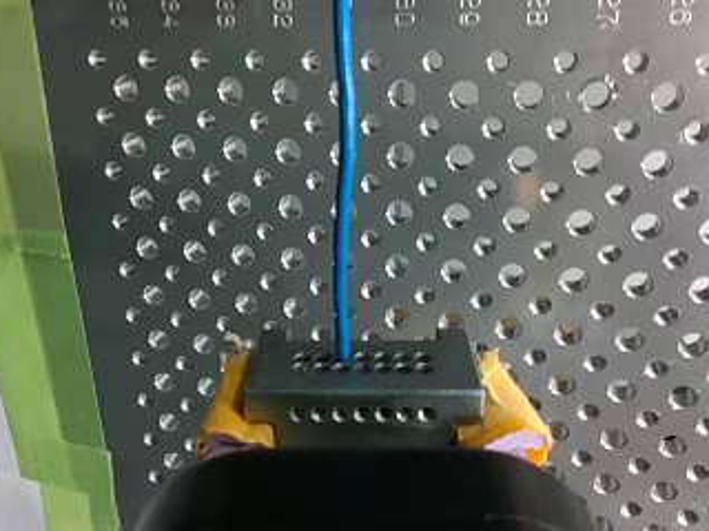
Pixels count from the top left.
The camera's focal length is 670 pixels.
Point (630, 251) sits 21.9 centimeters from the camera.
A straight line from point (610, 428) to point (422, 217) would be 10.3 centimeters long.
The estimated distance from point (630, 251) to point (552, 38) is 7.2 centimeters.
